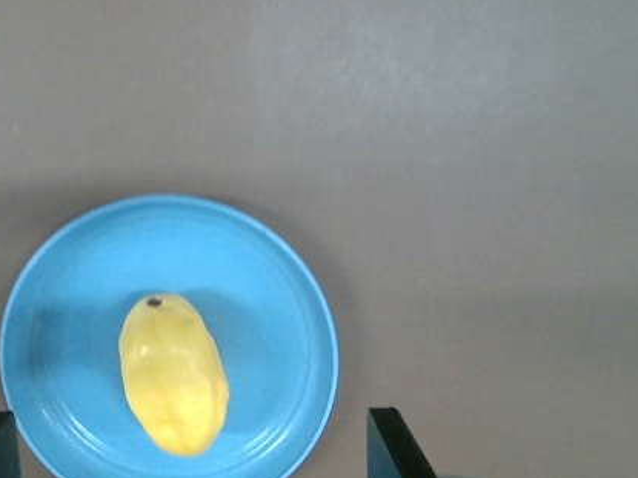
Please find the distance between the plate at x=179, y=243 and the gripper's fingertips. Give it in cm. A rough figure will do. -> 18
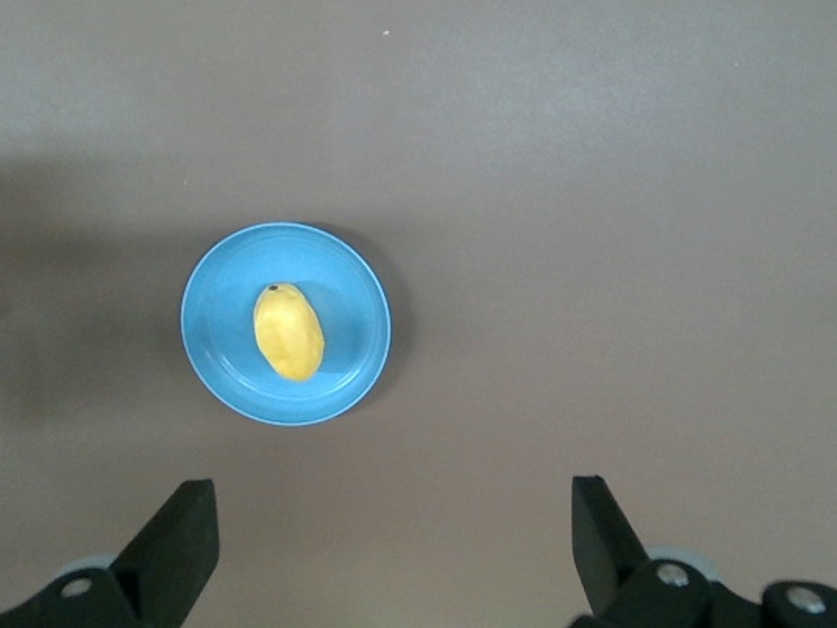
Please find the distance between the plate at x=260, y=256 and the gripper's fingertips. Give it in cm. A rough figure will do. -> 43
